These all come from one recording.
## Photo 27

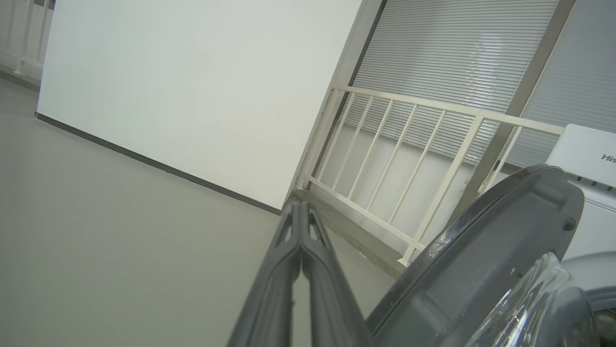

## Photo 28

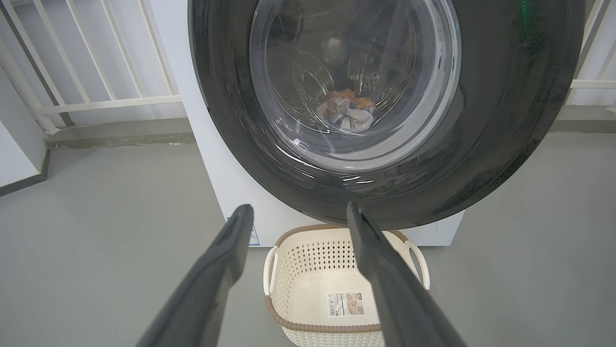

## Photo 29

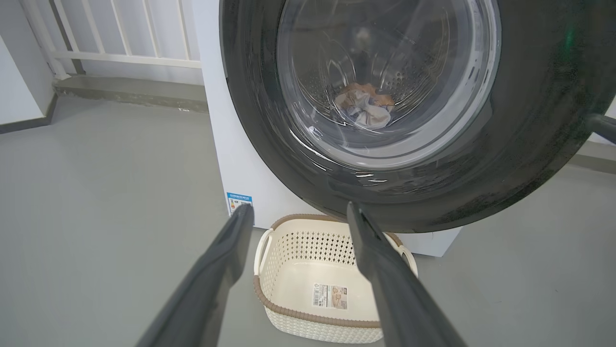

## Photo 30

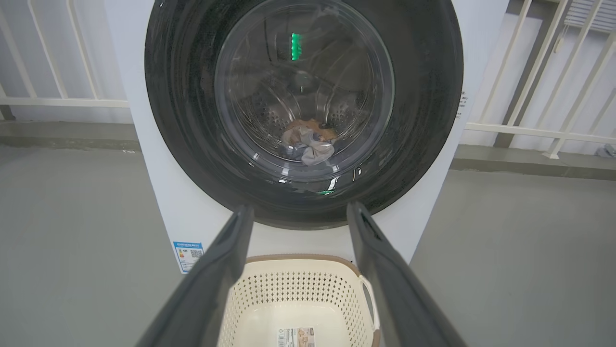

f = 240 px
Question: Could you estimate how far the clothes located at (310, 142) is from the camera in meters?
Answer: ~0.5 metres

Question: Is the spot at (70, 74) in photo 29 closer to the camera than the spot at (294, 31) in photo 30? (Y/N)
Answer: N

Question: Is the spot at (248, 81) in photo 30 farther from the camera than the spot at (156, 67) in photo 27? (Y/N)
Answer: N

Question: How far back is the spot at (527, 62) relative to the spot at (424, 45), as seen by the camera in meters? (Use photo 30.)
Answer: ~0.9 metres

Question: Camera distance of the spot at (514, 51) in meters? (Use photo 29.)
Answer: ~0.3 metres

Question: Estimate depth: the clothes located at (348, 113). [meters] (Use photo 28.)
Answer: ~0.5 metres

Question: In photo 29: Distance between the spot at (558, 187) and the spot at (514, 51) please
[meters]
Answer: ~1.0 metres

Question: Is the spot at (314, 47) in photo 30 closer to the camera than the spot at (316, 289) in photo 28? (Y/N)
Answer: Y

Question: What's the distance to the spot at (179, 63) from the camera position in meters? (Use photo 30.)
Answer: ~0.3 metres

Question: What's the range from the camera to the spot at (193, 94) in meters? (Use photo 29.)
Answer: ~1.2 metres

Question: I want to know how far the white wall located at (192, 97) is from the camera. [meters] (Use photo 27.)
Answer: ~1.5 metres

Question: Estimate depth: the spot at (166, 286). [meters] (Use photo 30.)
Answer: ~0.6 metres

